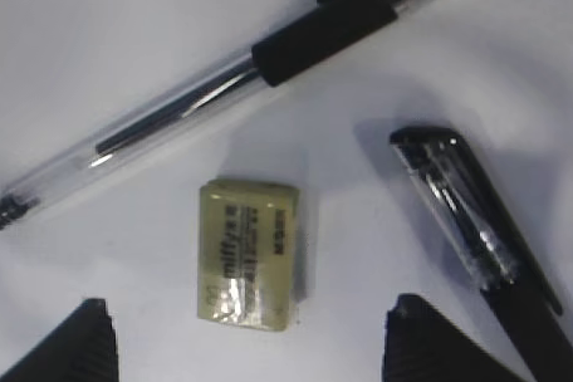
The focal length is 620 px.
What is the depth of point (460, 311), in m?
0.140
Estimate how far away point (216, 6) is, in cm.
13.8
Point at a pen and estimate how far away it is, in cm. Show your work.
Position in the image: (447, 176)
Edges: (484, 296), (538, 264)
Span in the image = sqrt((538 - 484)^2 + (296 - 264)^2) = 63 px
Physical span ≈ 1.3 cm
Distance from the camera = focal length * physical span / span in the image = 620 * 1.3 / 63 = 12.8 cm
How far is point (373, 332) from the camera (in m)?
0.147
